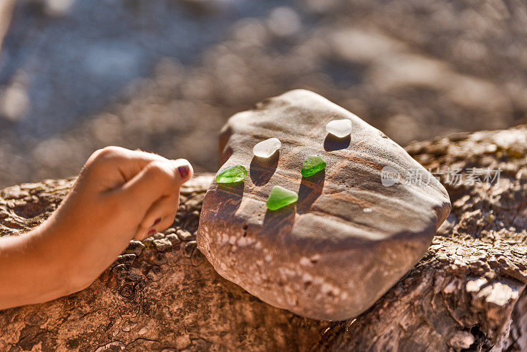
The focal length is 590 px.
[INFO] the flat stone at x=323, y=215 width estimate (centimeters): 17
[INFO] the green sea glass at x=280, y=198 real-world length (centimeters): 2
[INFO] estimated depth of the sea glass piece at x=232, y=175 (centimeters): 46
